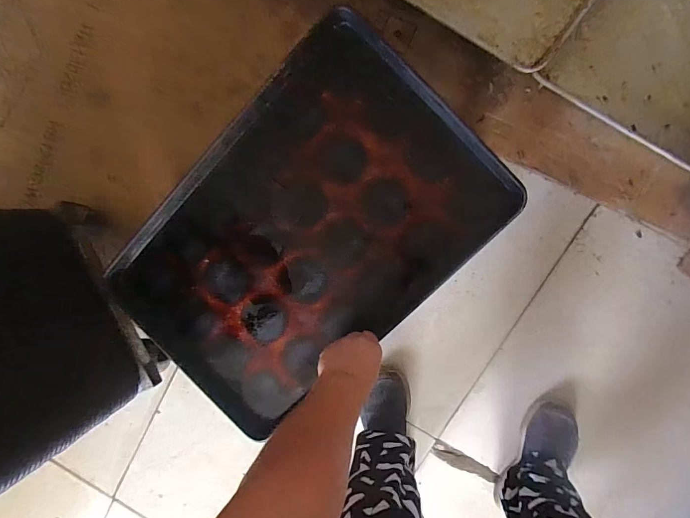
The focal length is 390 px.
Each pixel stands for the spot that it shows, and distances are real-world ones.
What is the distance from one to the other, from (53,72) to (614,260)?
1.267 meters

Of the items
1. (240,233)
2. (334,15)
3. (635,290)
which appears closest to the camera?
(334,15)

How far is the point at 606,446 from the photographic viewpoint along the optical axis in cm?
76.2

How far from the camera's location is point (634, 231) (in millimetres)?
726

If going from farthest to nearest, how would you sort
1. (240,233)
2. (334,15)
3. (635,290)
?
(635,290) > (240,233) > (334,15)

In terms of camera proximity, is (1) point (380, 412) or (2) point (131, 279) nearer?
(2) point (131, 279)

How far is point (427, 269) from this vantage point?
0.610 m

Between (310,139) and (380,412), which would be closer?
(310,139)

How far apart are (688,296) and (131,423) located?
126.1 cm

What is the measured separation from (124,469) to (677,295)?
131.6cm

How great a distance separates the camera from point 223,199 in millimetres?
638

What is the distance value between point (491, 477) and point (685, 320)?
510 millimetres

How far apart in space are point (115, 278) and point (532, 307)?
0.774 meters

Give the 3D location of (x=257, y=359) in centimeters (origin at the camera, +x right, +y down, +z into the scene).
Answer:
(-15.3, 17.6, 67.9)

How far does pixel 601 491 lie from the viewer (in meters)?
0.762

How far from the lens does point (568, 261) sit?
2.473 ft

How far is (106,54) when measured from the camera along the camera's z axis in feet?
2.794

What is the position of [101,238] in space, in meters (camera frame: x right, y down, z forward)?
(-0.531, -0.043, 0.871)

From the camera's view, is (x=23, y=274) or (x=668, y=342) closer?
(x=23, y=274)

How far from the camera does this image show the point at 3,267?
21.19 inches

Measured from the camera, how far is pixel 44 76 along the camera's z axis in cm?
89.8

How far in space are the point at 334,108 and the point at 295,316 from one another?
33.5cm

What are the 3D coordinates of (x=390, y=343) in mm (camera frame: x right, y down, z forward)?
(97, 182, 821)
